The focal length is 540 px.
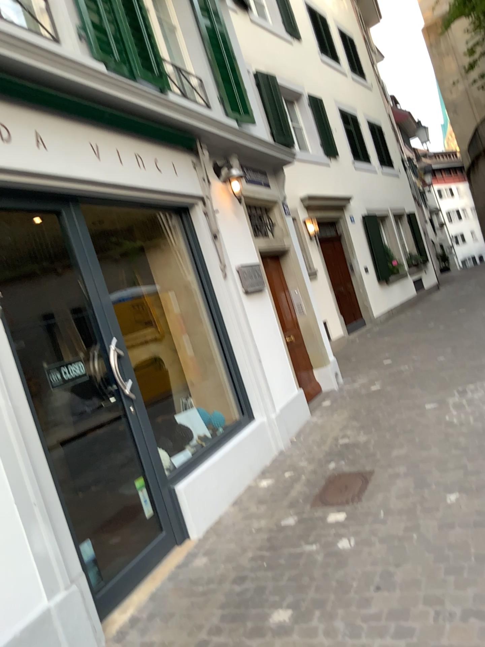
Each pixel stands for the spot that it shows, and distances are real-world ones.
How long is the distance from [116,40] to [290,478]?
3.68 m

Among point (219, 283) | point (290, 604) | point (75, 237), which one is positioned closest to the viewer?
point (290, 604)

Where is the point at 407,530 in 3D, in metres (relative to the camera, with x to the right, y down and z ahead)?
(0.87, 1.11, 2.85)

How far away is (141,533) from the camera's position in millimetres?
3408

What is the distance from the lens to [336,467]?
406cm

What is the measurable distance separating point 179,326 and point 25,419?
245 centimetres

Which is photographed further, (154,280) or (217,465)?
(154,280)

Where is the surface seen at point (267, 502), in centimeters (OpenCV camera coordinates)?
(17, 127, 378)

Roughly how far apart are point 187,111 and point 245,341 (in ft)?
6.71

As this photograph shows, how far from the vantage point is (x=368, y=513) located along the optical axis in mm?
3182

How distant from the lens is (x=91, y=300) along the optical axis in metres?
3.47

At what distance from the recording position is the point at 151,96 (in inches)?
161

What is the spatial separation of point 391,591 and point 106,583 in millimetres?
1526

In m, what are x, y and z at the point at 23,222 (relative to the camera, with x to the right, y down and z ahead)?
(-1.78, -0.80, 4.34)

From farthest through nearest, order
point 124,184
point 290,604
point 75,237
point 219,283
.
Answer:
point 219,283
point 124,184
point 75,237
point 290,604

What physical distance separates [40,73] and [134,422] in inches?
84.7

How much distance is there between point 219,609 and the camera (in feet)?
8.62

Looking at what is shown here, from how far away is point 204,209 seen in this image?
4809 millimetres

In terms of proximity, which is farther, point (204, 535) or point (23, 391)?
point (204, 535)

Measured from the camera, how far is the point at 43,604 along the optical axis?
2402 mm

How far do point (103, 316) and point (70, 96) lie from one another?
139 cm

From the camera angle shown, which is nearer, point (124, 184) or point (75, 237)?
point (75, 237)

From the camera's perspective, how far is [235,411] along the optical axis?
4.88 m
